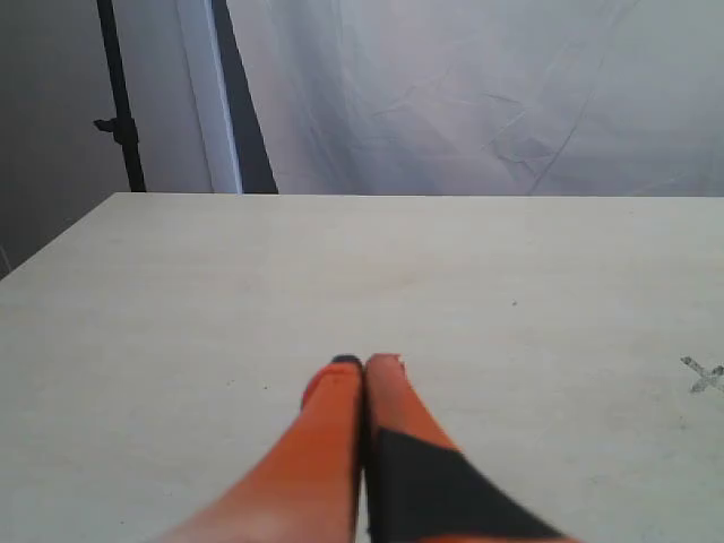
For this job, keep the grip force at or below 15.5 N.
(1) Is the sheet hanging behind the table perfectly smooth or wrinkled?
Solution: The sheet is wrinkled.
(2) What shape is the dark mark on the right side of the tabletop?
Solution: It is shaped like a cross or an X.
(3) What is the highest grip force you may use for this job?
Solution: The highest grip force I may use is 15.5 N.
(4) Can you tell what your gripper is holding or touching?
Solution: Not for sure; something small and red with a dark top shows behind the fingertips, but I can't tell if I'm touching it.
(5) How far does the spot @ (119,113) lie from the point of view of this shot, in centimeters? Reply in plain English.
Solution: Seen from the camera, the spot @ (119,113) lies at a depth of 79.4 centimetres.
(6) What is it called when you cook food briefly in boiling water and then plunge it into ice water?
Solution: Blanching
